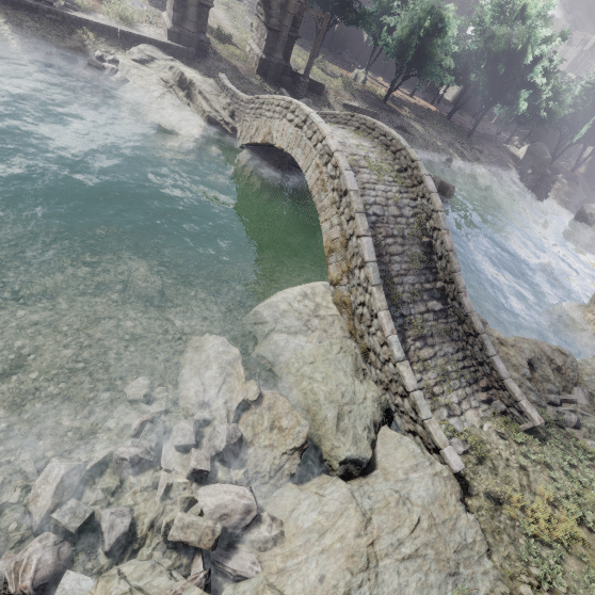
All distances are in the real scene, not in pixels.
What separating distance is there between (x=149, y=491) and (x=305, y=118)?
11.4m

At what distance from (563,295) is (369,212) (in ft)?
69.4

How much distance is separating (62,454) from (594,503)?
11.9 metres

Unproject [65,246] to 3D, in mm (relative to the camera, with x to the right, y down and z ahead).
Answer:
(-7113, -1563, 10159)

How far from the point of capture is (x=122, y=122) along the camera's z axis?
15.1 metres

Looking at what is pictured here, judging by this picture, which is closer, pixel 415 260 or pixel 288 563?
pixel 288 563

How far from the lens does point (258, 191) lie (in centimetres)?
1601

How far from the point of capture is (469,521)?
7.37 metres

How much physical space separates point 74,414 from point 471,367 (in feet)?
35.9

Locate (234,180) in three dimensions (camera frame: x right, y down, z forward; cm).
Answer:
(-305, -559, 1595)

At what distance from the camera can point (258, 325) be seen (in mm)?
10472

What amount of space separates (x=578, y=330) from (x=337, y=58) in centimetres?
3507

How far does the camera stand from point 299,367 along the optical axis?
867 centimetres

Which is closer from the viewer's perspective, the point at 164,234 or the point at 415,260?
the point at 415,260

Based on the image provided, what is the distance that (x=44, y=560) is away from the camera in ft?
16.3

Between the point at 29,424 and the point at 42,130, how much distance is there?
40.8ft

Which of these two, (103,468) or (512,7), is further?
(512,7)

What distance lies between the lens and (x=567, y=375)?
43.5 ft

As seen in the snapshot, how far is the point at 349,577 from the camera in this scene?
5864mm

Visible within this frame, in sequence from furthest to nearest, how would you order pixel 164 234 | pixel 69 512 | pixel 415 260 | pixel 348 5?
pixel 348 5, pixel 164 234, pixel 415 260, pixel 69 512

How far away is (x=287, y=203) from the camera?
55.1ft

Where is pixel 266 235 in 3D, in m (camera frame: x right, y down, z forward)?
(-1.37, -2.69, 14.45)

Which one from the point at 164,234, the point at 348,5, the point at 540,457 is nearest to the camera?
the point at 540,457
